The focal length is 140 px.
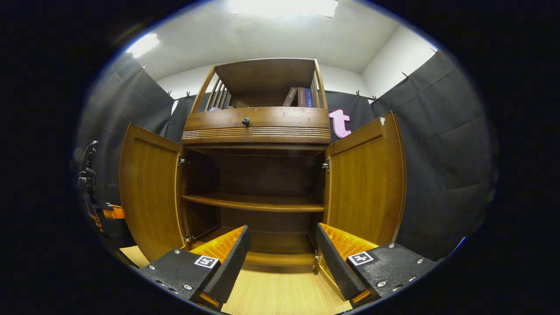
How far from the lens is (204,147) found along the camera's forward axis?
0.482 metres

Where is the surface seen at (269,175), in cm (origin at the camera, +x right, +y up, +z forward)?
(-6.7, -9.8, 80.9)

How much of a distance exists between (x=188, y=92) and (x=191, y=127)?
1244 millimetres

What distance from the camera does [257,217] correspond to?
790 millimetres

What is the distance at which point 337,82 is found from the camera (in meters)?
1.867

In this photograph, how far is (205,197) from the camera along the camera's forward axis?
51.5 centimetres

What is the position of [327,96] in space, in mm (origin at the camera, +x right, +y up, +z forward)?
(478, 749, 1267)

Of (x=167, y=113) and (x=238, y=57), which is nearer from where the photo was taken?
(x=167, y=113)

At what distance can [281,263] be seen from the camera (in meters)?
0.438

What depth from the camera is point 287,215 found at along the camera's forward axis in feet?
2.599

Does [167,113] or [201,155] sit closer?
[201,155]

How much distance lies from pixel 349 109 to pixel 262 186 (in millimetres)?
1184

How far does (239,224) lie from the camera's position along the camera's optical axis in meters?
0.779

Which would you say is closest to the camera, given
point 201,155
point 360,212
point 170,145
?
point 360,212

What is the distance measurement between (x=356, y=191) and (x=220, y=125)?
501 mm

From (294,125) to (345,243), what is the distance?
444 millimetres

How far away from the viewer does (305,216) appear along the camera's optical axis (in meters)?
0.790

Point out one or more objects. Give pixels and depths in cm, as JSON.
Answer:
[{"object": "brown wooden shoe cabinet", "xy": [255, 131], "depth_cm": 47.1}]
